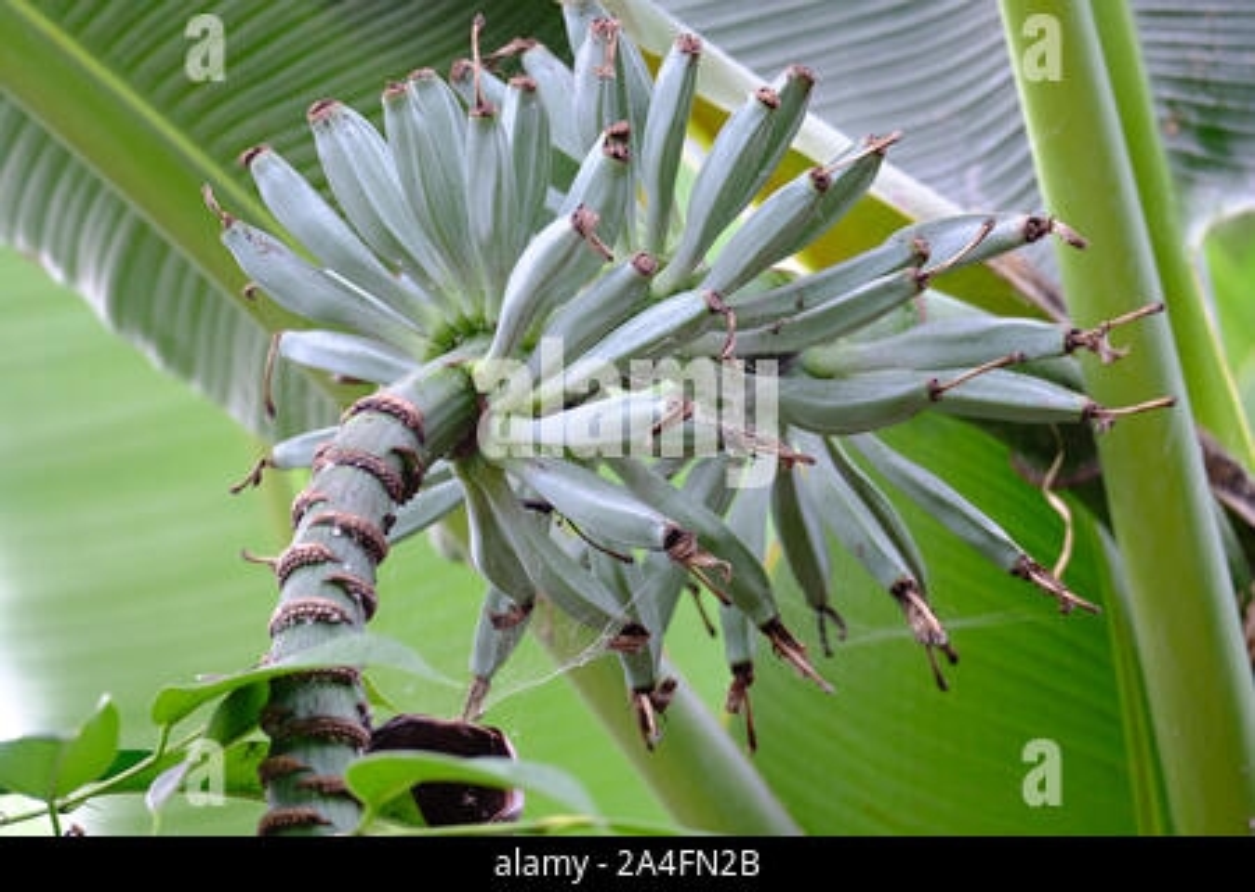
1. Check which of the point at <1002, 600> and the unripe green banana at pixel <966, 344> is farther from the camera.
point at <1002, 600>
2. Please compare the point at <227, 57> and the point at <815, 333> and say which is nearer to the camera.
point at <815, 333>
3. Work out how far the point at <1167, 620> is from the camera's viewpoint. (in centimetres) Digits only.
86.9
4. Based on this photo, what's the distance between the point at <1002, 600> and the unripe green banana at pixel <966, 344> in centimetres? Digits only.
35.0
